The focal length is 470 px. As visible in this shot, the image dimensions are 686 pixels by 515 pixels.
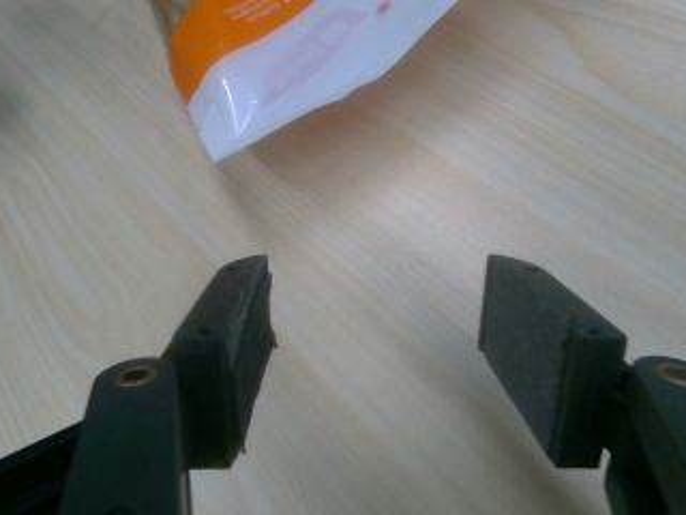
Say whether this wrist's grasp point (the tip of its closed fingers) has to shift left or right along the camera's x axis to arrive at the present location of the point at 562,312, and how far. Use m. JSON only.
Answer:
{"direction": "right", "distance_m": 0.029}

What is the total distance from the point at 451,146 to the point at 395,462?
4.10 inches

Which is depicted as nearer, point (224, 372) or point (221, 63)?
point (224, 372)

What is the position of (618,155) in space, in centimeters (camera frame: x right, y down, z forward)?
(8.6, -3.2, 14.6)

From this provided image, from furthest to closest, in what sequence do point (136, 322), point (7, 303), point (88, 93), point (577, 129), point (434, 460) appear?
point (88, 93), point (7, 303), point (136, 322), point (577, 129), point (434, 460)

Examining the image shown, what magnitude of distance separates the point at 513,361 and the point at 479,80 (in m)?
0.118

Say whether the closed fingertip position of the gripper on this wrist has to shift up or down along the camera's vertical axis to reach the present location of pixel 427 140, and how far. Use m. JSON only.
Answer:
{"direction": "up", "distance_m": 0.048}

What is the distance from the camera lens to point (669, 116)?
146 mm

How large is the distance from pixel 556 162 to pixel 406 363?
81mm

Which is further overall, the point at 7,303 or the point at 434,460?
the point at 7,303

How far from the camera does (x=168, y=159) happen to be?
0.199 metres

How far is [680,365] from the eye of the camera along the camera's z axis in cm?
6.9

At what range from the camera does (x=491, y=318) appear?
3.91 inches

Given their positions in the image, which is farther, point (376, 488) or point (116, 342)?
point (116, 342)

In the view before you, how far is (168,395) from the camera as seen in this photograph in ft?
0.201

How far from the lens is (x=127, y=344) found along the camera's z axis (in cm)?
17.1

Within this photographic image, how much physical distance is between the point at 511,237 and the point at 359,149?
0.210ft

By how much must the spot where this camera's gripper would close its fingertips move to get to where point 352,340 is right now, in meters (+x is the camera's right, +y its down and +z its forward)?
(-0.004, 0.020, 0.036)

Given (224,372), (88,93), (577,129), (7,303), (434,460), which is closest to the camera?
(224,372)

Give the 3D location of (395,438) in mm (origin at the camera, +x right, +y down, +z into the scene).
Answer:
(15, 52, 134)

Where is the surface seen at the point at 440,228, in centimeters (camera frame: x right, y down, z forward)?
(3.2, -1.0, 15.4)

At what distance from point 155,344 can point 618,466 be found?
14.7 cm

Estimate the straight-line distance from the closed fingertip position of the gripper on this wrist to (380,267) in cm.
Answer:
4.3

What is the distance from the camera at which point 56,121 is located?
0.229m

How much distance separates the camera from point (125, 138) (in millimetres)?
211

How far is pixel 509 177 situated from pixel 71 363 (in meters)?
0.173

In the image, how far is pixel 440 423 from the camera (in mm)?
133
